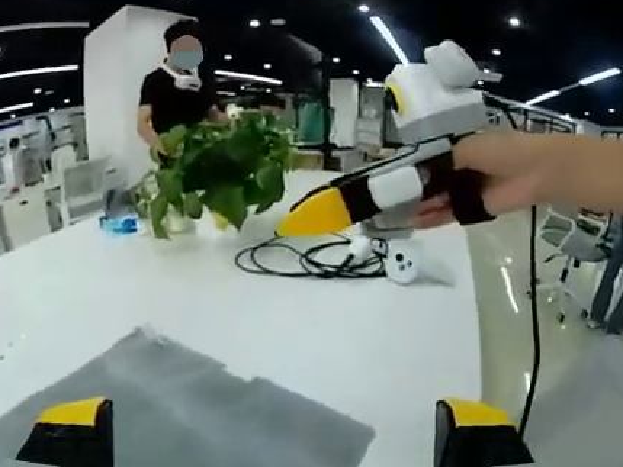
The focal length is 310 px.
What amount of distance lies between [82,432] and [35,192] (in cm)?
284.2

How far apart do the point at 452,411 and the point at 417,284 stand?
470 millimetres

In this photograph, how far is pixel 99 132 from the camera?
277.6 centimetres

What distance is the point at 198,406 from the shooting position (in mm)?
263

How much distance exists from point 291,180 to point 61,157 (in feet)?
8.934

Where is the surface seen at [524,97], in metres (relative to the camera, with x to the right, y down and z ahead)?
(4.369, -2.861, 4.699)

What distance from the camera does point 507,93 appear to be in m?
4.829

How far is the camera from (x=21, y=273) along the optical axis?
49.7 cm

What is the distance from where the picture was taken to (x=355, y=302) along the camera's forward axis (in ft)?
1.568

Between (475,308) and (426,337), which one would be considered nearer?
(426,337)

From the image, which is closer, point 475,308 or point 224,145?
point 475,308

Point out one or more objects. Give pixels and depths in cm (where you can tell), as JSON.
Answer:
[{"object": "white controller", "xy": [402, 266], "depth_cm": 54.0}, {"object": "grey towel", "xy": [173, 441], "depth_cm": 21.7}, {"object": "white table", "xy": [22, 311]}, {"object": "potted green plant", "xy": [214, 170], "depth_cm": 58.3}, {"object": "person", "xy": [173, 93], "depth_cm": 134.8}]

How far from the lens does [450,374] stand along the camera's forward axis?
32.1cm

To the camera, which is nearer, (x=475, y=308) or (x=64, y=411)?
(x=64, y=411)

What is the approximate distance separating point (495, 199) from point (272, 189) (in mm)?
474

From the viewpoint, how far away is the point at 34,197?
1.734 meters

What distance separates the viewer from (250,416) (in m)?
0.260

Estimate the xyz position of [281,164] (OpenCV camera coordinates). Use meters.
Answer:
(-0.063, -0.147, 0.643)
